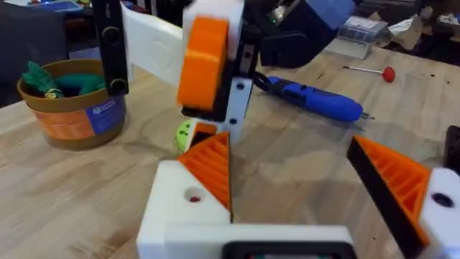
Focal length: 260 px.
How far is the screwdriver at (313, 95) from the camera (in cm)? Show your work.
Real size ≈ 4.2 cm
Edge pixels: (310, 109), (316, 88)
Apparent size = sqrt((316 - 310)^2 + (109 - 88)^2) = 22 px
Distance = focal length * real size / apparent size = 260 * 4.2 / 22 = 49.6 cm
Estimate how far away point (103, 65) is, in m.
0.296
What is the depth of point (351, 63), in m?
0.735
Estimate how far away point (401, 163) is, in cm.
16.5
